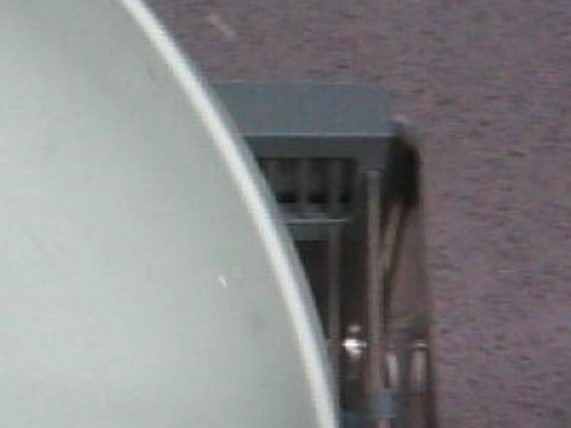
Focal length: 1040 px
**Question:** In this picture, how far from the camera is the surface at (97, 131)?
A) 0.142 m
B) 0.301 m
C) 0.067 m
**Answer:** A

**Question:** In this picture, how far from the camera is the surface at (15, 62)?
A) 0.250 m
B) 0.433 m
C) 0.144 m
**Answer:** C

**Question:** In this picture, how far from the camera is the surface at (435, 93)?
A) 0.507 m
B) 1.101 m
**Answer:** A

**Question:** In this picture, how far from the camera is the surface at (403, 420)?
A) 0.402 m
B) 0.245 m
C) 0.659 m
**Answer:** A

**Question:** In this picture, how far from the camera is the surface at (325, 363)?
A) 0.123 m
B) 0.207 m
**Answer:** A

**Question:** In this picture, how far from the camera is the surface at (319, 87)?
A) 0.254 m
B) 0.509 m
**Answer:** B

